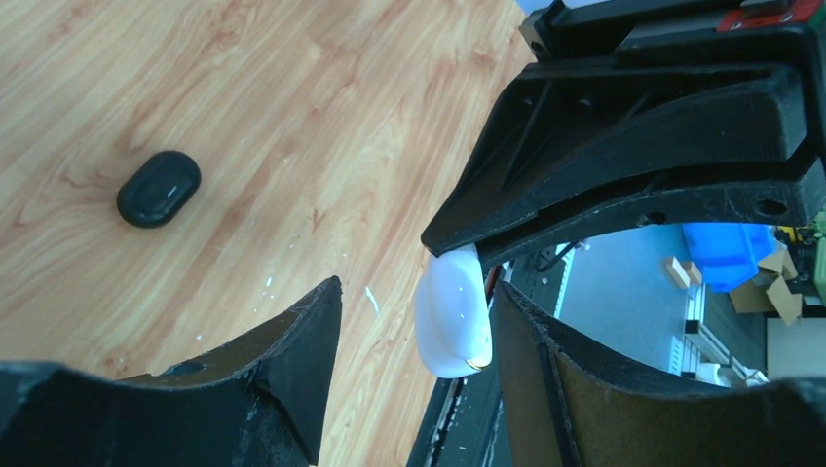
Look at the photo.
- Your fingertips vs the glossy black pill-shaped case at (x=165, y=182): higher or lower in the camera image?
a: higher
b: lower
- b
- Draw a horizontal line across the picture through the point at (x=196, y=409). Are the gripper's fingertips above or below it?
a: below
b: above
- b
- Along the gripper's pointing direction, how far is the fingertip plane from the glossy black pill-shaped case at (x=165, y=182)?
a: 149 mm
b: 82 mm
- a
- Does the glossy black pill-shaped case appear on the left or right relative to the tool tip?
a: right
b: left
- b
